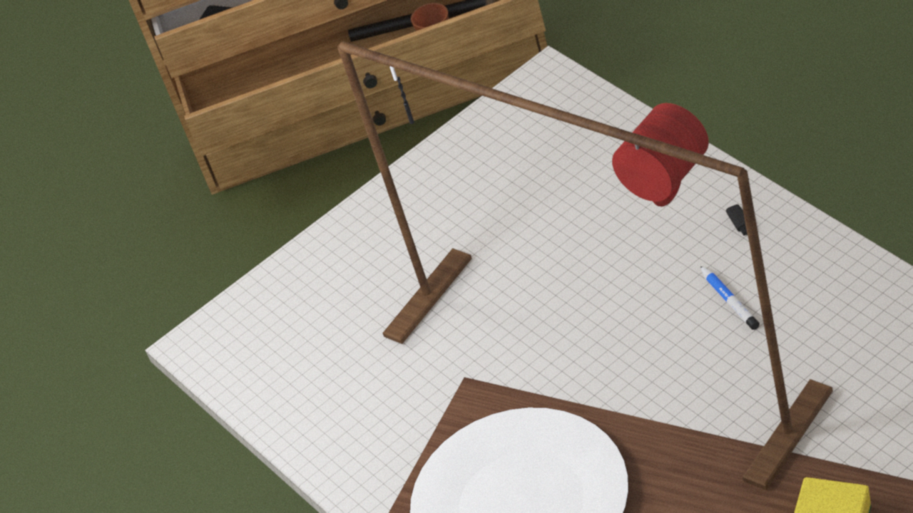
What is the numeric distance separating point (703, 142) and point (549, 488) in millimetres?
478

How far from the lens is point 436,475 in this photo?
8.620 feet

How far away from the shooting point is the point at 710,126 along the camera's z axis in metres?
4.28

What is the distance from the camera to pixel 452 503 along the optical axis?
2.60 metres

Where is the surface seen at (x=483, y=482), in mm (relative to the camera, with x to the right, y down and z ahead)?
(33, 269, 2618)

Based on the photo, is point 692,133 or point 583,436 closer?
point 692,133

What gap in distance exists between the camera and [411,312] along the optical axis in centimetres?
282.1

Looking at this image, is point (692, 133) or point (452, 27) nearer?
point (692, 133)

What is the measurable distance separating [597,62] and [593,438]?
1.97m

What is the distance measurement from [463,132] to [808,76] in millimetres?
1447

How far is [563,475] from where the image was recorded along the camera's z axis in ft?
8.53

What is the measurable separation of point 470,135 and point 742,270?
1.559ft

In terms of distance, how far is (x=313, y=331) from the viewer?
9.365 ft

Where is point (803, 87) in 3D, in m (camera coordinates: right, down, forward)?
(0.676, -0.329, 4.295)

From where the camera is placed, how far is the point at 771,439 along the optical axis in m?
2.56

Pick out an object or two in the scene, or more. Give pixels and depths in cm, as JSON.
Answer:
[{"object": "marker", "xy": [730, 298], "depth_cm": 272.0}, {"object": "mug", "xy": [655, 166], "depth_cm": 233.6}]

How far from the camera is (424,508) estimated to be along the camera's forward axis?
102.24 inches
